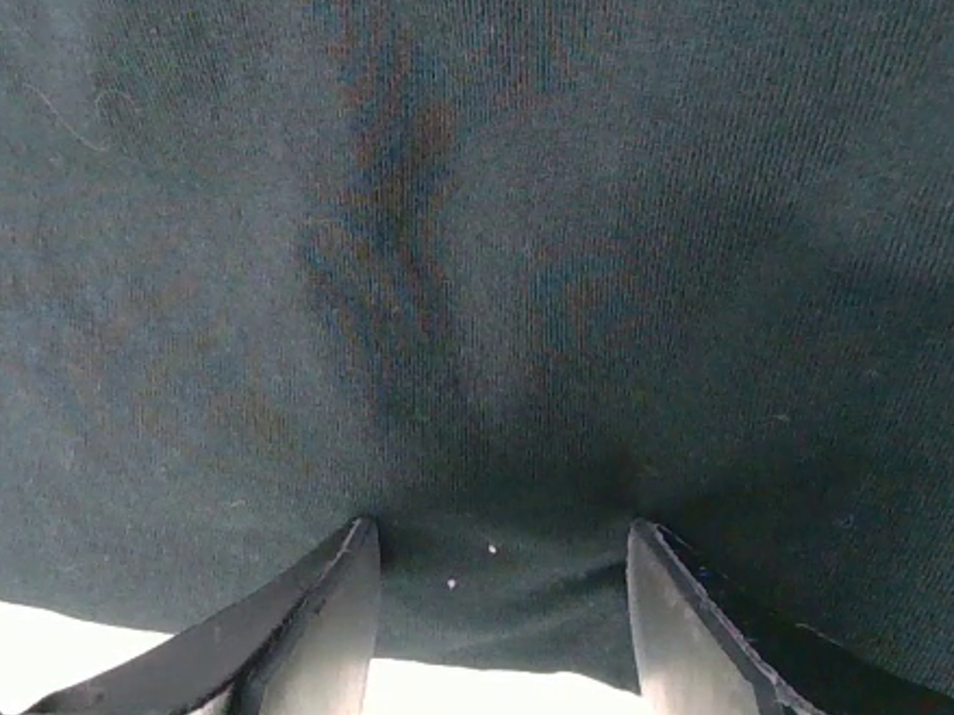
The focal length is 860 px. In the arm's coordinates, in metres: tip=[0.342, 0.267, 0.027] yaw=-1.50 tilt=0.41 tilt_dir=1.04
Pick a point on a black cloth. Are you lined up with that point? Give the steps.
Black cloth: pixel (509, 227)
Spot straight below the gripper: (502, 538)
Offset right in the picture ≈ 0.002 m
Offset up in the picture ≈ 0.058 m
Picture right, in the arm's axes = (cos(yaw), sin(yaw)) = (cos(-1.50), sin(-1.50)) = (0.071, -0.997)
Picture up, in the arm's axes = (-sin(yaw), cos(yaw)) = (0.997, 0.071)
Move = offset right * picture right + offset up * picture up = 0.002 * (0.071, -0.997) + 0.058 * (0.997, 0.071) = (0.058, 0.002) m
Goal = tip + move = (0.342, 0.267) + (0.058, 0.002) = (0.400, 0.269) m
Length of the move = sqrt(0.058^2 + 0.002^2) = 0.058 m
Lined up (within 0.02 m)? 0.058 >= 0.02, so no
